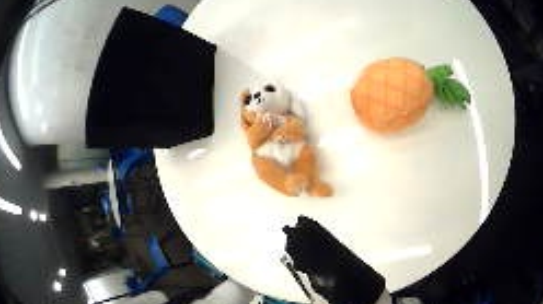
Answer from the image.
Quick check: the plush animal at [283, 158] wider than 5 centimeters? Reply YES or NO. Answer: YES
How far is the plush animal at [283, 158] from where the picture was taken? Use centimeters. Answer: approx. 23.2 centimeters
